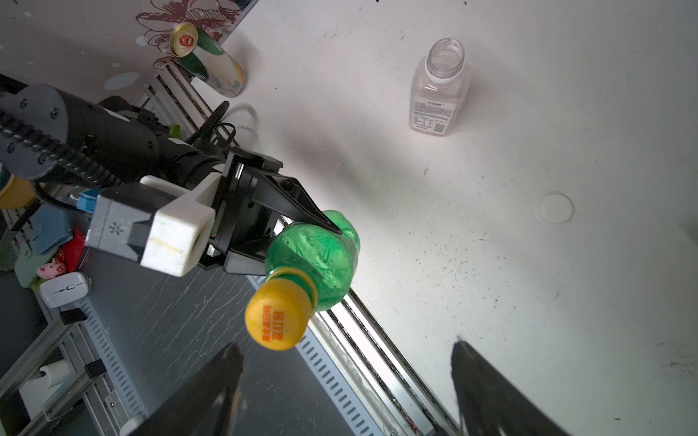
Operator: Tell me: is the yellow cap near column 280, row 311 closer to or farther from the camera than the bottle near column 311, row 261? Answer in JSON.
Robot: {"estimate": "closer"}
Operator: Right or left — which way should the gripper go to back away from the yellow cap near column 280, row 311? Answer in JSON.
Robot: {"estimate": "right"}
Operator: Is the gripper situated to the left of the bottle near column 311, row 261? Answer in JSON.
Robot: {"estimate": false}
